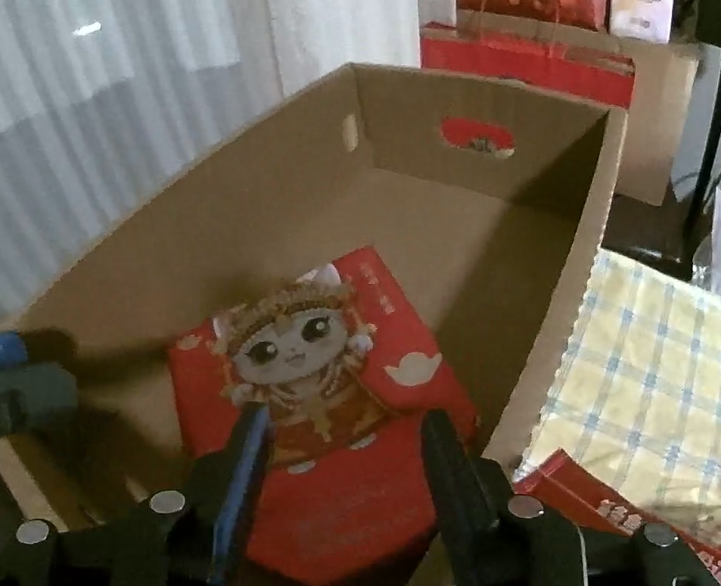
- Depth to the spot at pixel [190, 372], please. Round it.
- 0.27 meters or so.
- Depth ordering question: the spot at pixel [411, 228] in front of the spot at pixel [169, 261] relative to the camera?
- No
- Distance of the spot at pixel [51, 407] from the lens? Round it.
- Estimated at 0.12 meters.
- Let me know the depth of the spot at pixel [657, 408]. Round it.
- The camera is 0.25 meters from the spot at pixel [657, 408].
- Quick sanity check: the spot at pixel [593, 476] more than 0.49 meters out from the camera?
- No
